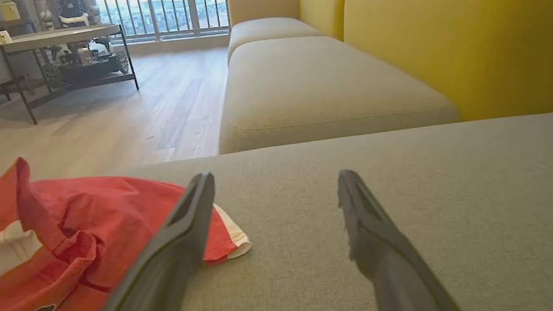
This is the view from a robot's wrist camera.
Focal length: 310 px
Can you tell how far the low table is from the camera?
Measured from the camera, the low table is 5.3 ft away.

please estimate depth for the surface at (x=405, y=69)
The z-distance from the camera to the surface at (x=405, y=69) is 3.0 ft.

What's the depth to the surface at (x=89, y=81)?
The surface at (x=89, y=81) lies at roughly 7.0 ft from the camera.

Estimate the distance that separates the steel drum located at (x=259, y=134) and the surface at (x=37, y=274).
I can't find the steel drum in this picture.

